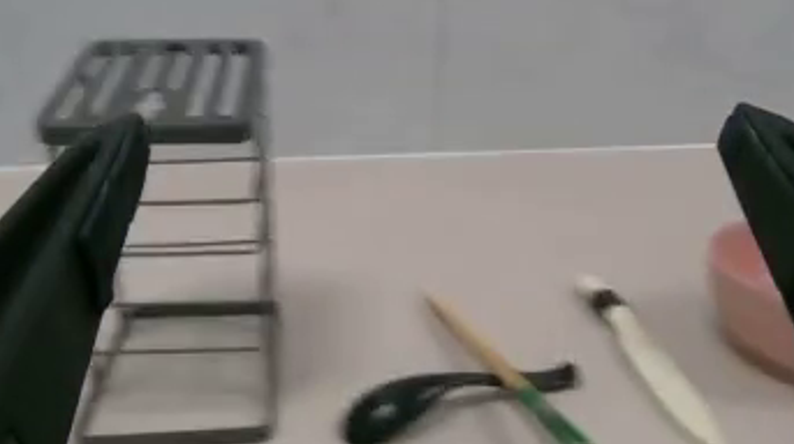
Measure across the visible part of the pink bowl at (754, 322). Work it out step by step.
Real size: about 11.0 cm
Endpoints: (717, 234), (778, 377)
Size in the image = sqrt((778 - 717)^2 + (377 - 234)^2) = 155 px
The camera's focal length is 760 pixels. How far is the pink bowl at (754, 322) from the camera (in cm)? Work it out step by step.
Distance = focal length * real size / size in the image = 760 * 11.0 / 155 = 53.9 cm
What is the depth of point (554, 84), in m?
0.951
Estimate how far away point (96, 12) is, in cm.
85.4
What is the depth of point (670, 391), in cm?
49.0
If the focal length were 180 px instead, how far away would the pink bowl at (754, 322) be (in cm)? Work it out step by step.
Distance = focal length * real size / size in the image = 180 * 11.0 / 155 = 12.8 cm
